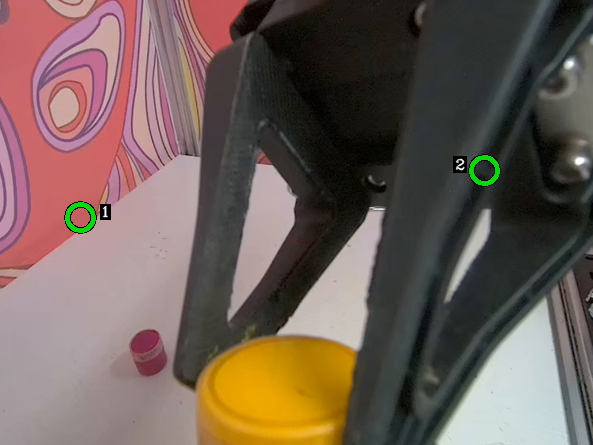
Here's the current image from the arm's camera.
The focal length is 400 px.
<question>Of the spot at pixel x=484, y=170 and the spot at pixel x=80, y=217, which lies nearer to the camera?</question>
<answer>The spot at pixel x=484, y=170</answer>
